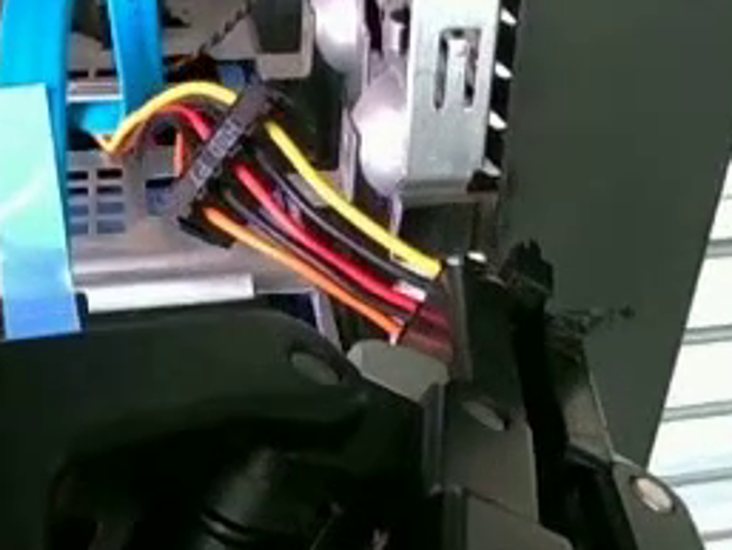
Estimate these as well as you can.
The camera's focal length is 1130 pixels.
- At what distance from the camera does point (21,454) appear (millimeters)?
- approximately 83 mm
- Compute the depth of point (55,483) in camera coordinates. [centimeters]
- approximately 8.3 cm
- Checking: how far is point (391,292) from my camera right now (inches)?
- approximately 6.4 in
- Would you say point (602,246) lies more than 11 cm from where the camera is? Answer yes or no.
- yes
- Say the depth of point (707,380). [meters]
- approximately 0.442 m
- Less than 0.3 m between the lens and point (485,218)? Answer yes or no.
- yes
